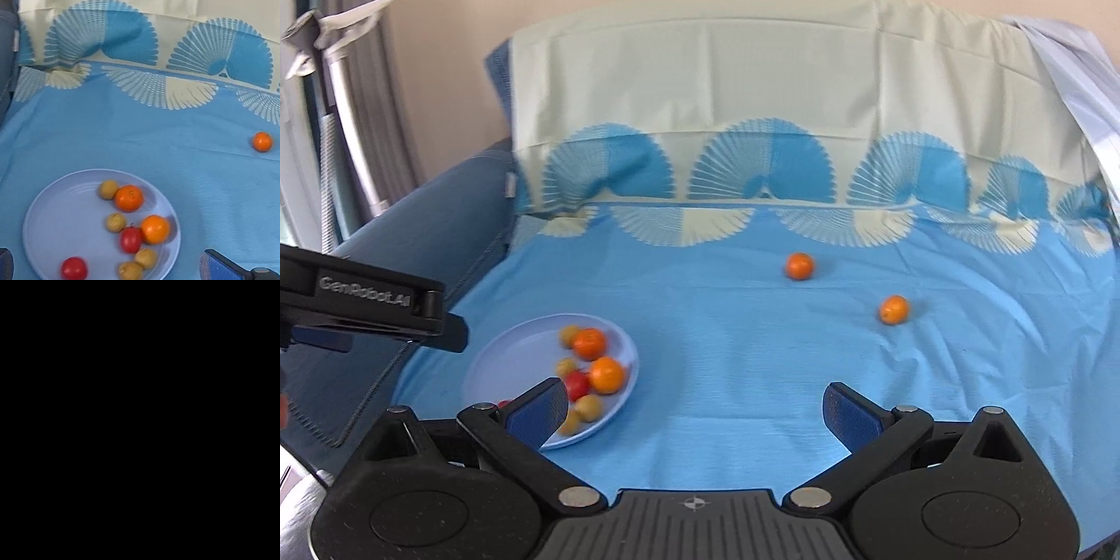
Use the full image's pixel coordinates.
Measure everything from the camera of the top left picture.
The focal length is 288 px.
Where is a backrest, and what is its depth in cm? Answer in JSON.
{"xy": [174, 2], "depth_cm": 51.1}
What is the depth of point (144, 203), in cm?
39.3
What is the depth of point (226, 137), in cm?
50.1
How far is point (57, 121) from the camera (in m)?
0.504
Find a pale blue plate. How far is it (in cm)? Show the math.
Position in the image: (47, 225)
Endpoints: (21, 236), (180, 236)
Span in pixels = 180 - 21 = 159 px
True span ~ 19.5 cm
Depth = focal length * true span / span in pixels = 288 * 19.5 / 159 = 35.3 cm
